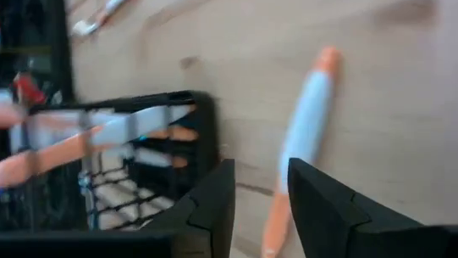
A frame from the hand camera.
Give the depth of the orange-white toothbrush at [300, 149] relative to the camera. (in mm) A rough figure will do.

Roughly 132 mm.

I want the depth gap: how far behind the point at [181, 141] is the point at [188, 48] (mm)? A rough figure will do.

Roughly 26 mm.

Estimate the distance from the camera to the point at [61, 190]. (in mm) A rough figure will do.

Roughly 507 mm.

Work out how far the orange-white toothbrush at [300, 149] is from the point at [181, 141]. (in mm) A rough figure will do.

Roughly 78 mm.

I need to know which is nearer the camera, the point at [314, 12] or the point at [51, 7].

The point at [314, 12].

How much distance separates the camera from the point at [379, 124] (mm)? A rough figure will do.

Roughly 106 mm.

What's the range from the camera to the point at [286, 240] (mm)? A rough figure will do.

Roughly 148 mm.

